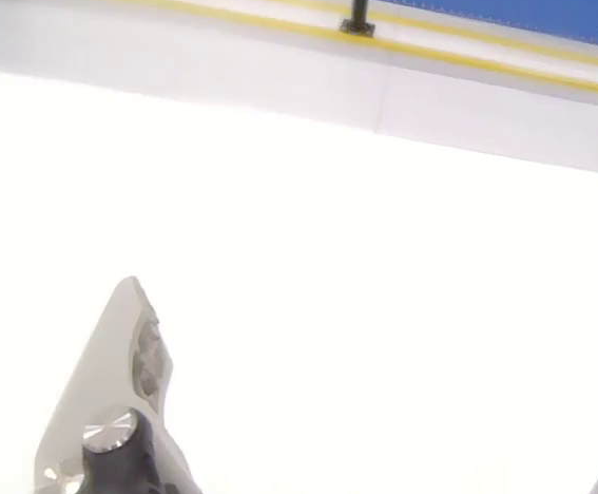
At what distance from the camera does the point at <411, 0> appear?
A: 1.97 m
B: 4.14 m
A
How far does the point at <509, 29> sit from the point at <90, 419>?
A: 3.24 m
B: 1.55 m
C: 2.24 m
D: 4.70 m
C
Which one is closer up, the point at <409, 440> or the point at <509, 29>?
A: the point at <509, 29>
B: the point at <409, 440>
B
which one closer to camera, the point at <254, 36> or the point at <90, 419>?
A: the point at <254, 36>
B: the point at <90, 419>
B
